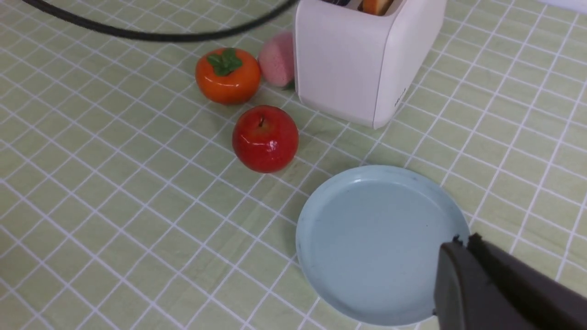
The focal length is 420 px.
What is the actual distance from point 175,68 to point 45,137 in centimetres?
21.5

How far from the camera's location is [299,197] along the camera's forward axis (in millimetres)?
511

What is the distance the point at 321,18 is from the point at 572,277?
0.374 m

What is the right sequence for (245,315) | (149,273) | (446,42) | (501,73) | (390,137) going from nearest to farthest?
(245,315), (149,273), (390,137), (501,73), (446,42)

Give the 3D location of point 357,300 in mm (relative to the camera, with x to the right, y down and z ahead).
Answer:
(57, 133, 433)

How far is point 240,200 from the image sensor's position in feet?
1.693

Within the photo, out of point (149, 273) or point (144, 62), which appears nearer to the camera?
point (149, 273)

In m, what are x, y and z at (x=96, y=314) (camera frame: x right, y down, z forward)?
(-0.221, 0.153, 0.450)

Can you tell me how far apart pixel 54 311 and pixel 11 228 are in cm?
14.3

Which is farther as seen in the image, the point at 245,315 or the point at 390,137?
the point at 390,137

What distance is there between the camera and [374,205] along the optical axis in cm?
49.3

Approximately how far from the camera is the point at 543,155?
51.5cm

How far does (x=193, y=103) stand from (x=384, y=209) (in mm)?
326

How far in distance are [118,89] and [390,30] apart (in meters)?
0.443

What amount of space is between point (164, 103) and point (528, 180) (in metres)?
0.505

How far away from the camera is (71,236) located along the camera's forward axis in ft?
1.672

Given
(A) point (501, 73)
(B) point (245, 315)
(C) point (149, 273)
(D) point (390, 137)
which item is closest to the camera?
(B) point (245, 315)

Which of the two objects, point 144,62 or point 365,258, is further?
point 144,62

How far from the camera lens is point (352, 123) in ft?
1.876

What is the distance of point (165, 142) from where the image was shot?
583 mm

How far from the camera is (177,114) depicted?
0.612 m

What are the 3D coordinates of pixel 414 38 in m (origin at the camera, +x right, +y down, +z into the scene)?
(0.128, -0.152, 0.473)

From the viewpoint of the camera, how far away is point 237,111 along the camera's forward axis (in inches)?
23.78
